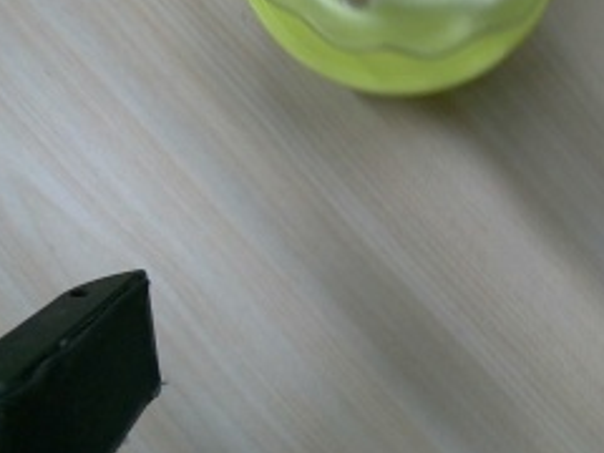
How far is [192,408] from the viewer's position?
181 millimetres

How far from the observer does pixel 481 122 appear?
0.175 m

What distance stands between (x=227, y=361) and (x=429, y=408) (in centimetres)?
6.8

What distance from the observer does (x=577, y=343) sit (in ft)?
0.547

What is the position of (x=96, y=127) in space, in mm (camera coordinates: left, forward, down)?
(66, 190, -32)

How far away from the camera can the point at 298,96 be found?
183 mm

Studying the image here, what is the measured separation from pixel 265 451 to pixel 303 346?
37 millimetres

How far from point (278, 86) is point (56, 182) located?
0.079 m

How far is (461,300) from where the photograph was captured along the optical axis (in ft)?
0.565

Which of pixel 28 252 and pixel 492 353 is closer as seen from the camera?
pixel 492 353

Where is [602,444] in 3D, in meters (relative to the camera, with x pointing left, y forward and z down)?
(-0.098, 0.164, 0.071)

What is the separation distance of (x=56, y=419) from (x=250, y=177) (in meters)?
0.122

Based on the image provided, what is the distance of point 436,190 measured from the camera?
17.5 centimetres

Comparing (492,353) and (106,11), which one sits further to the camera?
(106,11)

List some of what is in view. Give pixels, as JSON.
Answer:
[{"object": "toy", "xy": [393, 16]}]

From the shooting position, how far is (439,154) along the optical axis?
0.176 meters

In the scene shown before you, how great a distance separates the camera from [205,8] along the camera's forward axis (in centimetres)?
18.8
